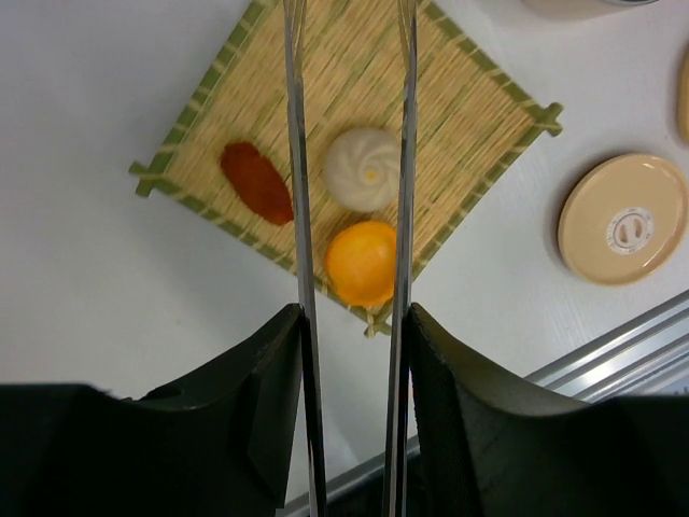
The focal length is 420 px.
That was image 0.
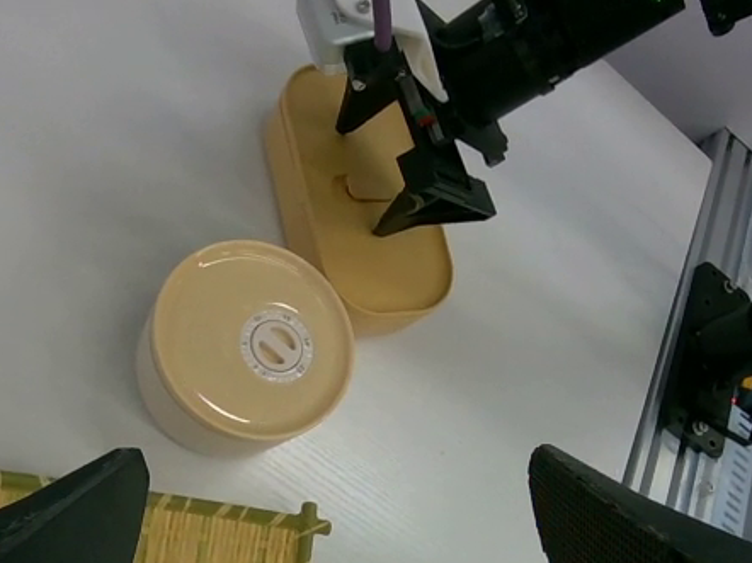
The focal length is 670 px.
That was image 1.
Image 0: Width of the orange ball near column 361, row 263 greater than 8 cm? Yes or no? no
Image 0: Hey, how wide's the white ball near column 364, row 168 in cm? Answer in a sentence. For the white ball near column 364, row 168, the width is 5.2 cm.
